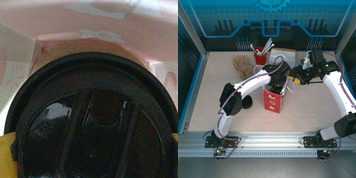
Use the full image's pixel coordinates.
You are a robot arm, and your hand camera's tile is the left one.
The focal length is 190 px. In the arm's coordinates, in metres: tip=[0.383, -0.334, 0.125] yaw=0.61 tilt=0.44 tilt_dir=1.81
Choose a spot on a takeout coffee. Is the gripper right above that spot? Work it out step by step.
Takeout coffee: at (93, 138)
Spot straight below the gripper: (95, 144)
Gap right in the picture: about -0.002 m
Gap up in the picture: about 0.006 m
Picture right, in the arm's axes = (cos(yaw), sin(yaw)) = (cos(0.61), sin(0.61)) = (0.820, 0.573)
Picture up, in the arm's axes = (-sin(yaw), cos(yaw)) = (-0.573, 0.820)
Move = gap right * picture right + gap up * picture up = -0.002 * (0.820, 0.573) + 0.006 * (-0.573, 0.820) = (-0.005, 0.004) m
Target = tip + move = (0.383, -0.334) + (-0.005, 0.004) = (0.378, -0.330) m
Distance to move = sqrt((-0.005)^2 + 0.004^2) = 0.006 m
Lined up (within 0.02 m)? 0.006 < 0.02, so yes
